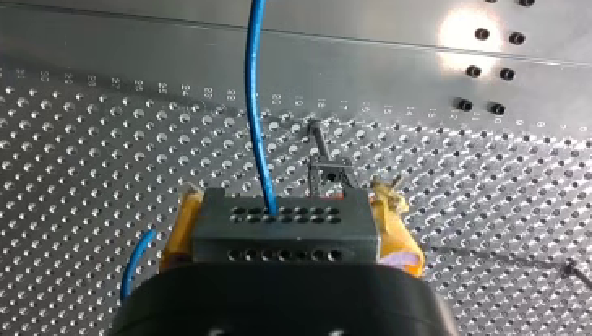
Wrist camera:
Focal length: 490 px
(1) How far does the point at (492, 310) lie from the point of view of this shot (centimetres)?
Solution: 53.4 centimetres, roughly.
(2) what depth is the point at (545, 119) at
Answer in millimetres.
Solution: It's 467 millimetres away.
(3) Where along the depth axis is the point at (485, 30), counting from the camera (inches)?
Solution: About 17.3 inches from the camera.
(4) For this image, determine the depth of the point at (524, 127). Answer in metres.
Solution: Somewhere near 0.468 metres.
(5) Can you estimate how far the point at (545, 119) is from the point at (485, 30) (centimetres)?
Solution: My estimate is 10.5 centimetres.
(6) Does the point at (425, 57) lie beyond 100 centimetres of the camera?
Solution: no
